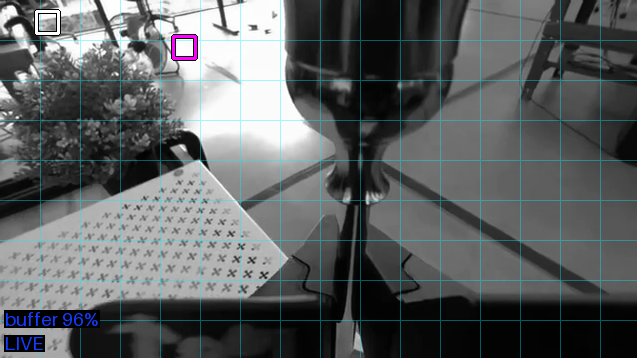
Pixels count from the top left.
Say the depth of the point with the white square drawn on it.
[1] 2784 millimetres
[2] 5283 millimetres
[1]
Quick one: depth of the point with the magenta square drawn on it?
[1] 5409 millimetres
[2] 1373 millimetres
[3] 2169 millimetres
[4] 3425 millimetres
[4]
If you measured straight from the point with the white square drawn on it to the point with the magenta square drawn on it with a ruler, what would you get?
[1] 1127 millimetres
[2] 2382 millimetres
[1]
